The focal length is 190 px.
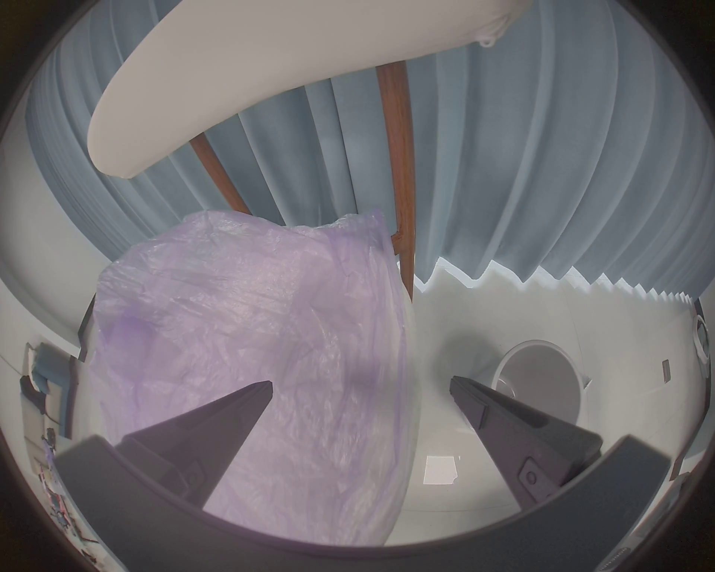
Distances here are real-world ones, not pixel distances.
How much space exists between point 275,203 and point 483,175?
1.778ft

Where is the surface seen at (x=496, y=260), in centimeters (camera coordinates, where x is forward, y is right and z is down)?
(61.8, 51.5, -9.7)

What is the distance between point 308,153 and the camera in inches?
14.87

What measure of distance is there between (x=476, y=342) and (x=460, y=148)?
0.544 meters

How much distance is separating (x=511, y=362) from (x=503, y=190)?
0.396 meters

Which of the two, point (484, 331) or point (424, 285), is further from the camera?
point (424, 285)

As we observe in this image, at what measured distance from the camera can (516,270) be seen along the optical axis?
56.1cm

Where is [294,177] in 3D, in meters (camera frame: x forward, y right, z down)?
(0.424, -0.157, -0.269)

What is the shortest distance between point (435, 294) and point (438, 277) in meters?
0.074

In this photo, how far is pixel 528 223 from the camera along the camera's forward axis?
0.438 m

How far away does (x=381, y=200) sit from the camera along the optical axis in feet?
1.479

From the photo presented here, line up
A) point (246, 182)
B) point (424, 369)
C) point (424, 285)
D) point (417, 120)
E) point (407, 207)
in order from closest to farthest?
point (407, 207)
point (417, 120)
point (246, 182)
point (424, 369)
point (424, 285)

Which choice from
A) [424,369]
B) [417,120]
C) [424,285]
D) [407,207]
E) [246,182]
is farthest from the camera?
[424,285]

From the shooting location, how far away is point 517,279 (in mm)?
590

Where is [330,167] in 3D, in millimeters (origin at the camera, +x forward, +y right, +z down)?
(377, -60, -259)

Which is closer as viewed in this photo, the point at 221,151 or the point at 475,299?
the point at 221,151

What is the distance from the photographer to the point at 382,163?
37.5 centimetres

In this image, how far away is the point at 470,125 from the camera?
12.33 inches

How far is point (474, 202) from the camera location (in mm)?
444

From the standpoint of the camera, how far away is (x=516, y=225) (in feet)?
1.567

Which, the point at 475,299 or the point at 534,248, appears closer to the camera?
the point at 534,248

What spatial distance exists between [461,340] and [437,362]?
10.7 centimetres

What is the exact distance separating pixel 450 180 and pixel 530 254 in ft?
1.240
